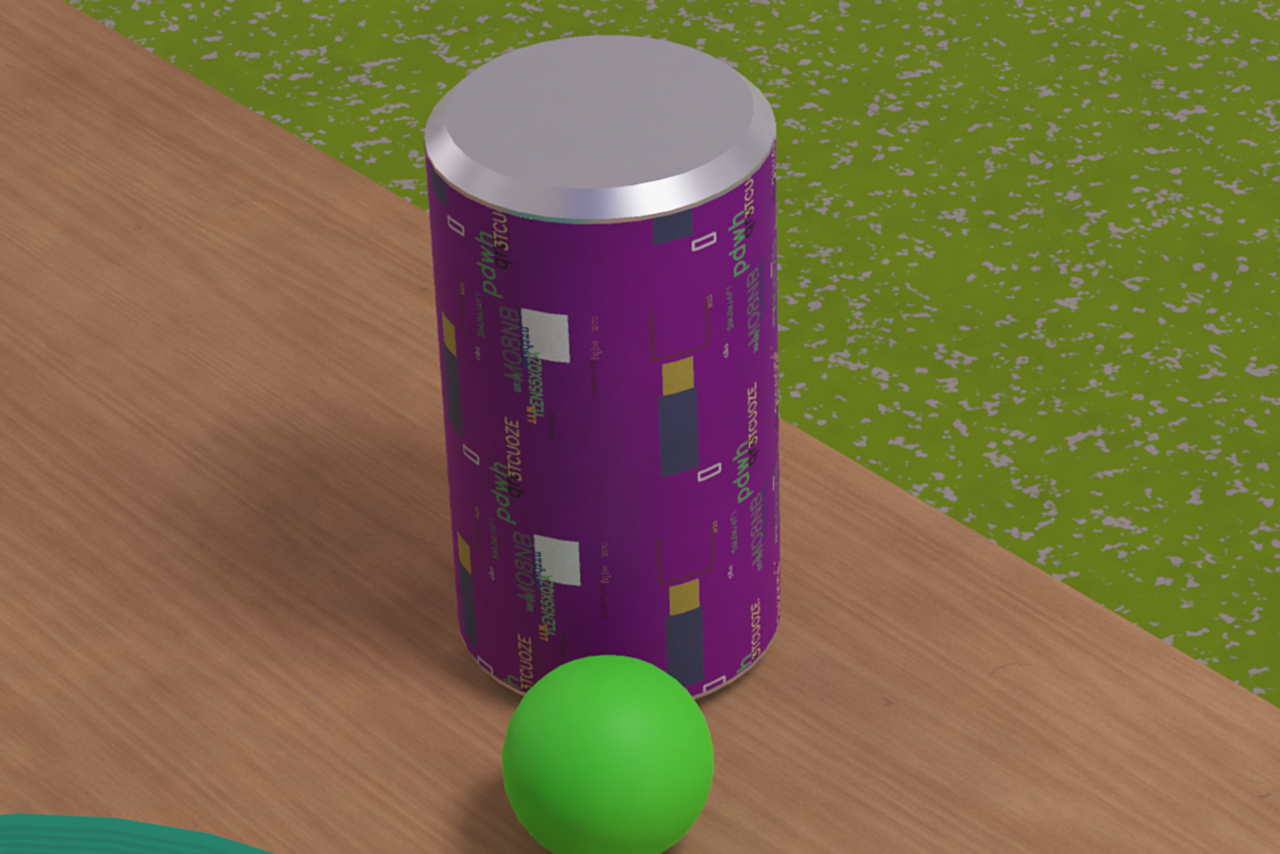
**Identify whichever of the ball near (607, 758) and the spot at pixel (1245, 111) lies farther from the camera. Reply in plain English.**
The spot at pixel (1245, 111).

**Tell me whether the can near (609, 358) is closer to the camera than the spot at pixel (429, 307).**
yes

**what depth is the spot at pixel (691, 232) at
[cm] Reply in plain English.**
68.9 cm, roughly.

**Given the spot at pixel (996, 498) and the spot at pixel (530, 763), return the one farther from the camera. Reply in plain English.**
The spot at pixel (996, 498), by depth.

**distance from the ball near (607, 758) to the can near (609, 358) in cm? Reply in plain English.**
Roughly 7.4 cm in a straight line.

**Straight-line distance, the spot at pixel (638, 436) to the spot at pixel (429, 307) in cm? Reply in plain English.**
Around 17.9 cm.

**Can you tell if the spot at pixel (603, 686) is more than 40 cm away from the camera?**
yes

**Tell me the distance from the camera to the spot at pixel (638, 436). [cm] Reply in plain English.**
Around 71.0 cm.

